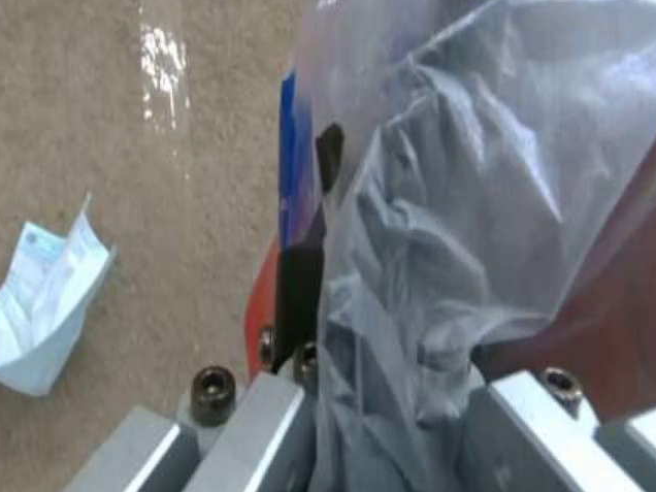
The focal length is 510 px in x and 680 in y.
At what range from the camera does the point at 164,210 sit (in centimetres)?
43.1

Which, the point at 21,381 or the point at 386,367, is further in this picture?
the point at 21,381

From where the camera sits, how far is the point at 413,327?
0.295 feet

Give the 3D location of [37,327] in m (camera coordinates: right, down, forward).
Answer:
(-0.201, 0.042, 0.338)

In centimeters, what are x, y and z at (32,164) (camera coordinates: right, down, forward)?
(-24.2, -5.0, 39.7)

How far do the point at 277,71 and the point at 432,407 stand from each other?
46.3 cm

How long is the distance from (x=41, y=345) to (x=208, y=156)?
0.660 ft

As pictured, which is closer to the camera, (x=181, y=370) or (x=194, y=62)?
(x=181, y=370)

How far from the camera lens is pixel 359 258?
88 millimetres

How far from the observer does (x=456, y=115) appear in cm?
8.8

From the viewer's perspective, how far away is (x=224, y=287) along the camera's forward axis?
0.431 metres

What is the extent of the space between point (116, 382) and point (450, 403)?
34.2cm

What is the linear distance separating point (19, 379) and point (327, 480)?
30.3 cm

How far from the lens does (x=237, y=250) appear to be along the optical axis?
446 mm

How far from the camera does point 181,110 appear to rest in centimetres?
46.5

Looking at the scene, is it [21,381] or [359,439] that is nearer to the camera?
[359,439]

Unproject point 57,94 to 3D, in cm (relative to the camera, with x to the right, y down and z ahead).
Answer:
(-23.5, -9.9, 42.2)

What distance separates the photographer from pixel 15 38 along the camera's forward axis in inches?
16.64

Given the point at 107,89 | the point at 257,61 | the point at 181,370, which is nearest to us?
the point at 181,370

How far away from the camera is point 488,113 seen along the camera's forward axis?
0.292 ft

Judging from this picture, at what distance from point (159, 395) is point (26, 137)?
196mm

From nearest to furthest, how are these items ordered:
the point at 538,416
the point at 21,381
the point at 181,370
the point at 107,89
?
1. the point at 538,416
2. the point at 21,381
3. the point at 181,370
4. the point at 107,89

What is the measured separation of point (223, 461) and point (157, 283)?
1.169 feet
